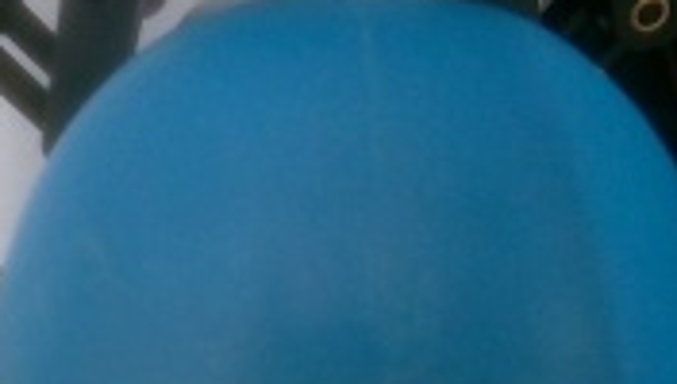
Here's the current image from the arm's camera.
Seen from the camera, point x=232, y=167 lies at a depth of 8 cm.
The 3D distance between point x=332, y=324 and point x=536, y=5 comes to 6 cm.
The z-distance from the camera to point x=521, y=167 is 8 cm.
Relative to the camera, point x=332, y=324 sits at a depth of 7 cm.
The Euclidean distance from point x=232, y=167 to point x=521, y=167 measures 3 cm.
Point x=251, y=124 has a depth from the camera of 8 cm.
